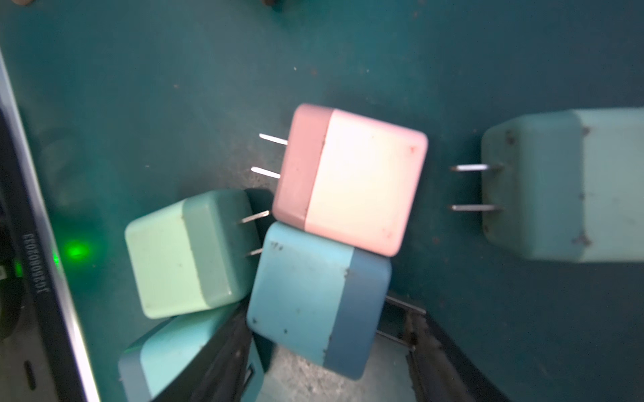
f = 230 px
Operator: For the fingertips, which is closer: the pink plug at [355, 181] or the blue-teal plug at [313, 296]?
(A) the blue-teal plug
(B) the pink plug
Robot: (A) the blue-teal plug
Operator: Work out how much the end effector should move sideways and vertically to point at the pale green plug at [181, 254].
(A) 6.0 cm left, then 2.7 cm down
(B) 6.0 cm right, then 2.7 cm down
(C) 6.0 cm right, then 2.7 cm up
(D) 6.0 cm left, then 2.7 cm up
Robot: (D) 6.0 cm left, then 2.7 cm up
Operator: With 2 cm more along my pointing direction, would I still be short of the pale green plug at [181, 254]?
(A) Yes
(B) No
Robot: (B) No
